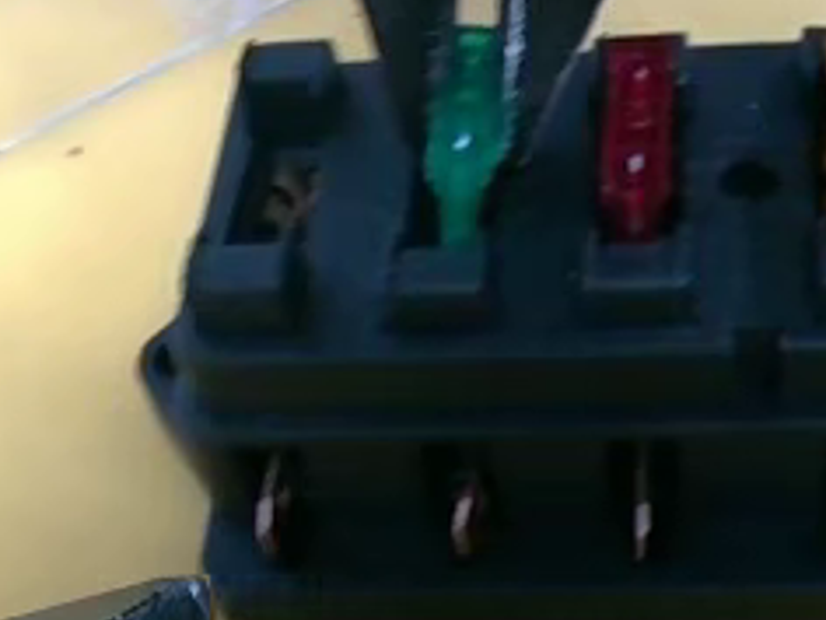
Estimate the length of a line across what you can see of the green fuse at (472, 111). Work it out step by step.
Actual size ≈ 1.8 cm
Opposite edges: (448, 246), (487, 29)
Apparent size = √((487 − 448)² + (246 − 29)²) = 220 px
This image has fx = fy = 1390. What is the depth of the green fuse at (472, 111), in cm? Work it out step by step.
Distance from the camera = focal length × actual size / apparent size = 1390 × 1.8 / 220 = 11.4 cm
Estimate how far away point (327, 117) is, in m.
0.118
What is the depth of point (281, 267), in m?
0.106
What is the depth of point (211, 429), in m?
0.113
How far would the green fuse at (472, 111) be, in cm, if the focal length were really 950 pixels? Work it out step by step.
Distance from the camera = focal length × actual size / apparent size = 950 × 1.8 / 220 = 7.8 cm
